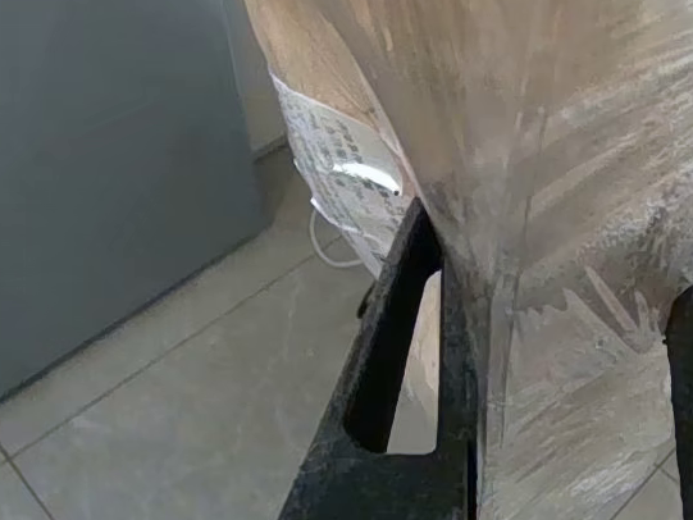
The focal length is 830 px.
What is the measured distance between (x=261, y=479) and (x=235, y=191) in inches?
15.45

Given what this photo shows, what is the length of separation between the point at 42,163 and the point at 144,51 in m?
0.163

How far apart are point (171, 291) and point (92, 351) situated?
0.130 meters

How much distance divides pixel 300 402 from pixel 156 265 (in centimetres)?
27.0

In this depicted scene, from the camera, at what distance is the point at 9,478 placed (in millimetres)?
1122

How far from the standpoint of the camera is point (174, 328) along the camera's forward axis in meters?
1.236

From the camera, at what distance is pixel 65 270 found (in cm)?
109.8

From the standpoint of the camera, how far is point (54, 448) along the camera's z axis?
3.742 ft

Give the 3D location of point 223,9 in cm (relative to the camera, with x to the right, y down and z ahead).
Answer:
(-13.9, -29.3, 99.9)

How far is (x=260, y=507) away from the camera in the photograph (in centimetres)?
106.7

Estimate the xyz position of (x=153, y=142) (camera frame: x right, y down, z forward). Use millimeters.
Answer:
(-227, -144, 1056)

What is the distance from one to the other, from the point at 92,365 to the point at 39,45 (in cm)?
47.8

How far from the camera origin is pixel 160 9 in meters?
0.948

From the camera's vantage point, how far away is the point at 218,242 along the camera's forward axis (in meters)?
1.257

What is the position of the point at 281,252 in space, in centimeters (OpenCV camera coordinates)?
(-9.4, -1.4, 130.6)

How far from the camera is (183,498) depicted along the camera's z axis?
3.565 ft

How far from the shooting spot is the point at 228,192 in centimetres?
120.0
